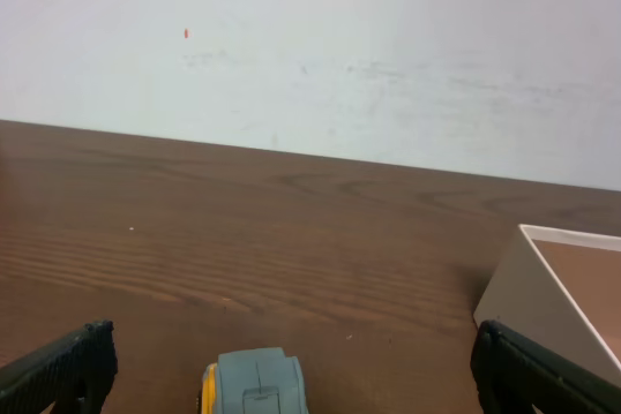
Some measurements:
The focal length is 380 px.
For alignment with the box located at (x=600, y=313), is a rightward move of the end effector required? True or false? True.
i need the depth for the box located at (x=600, y=313)
Reply in plain English. Roughly 0.315 m.
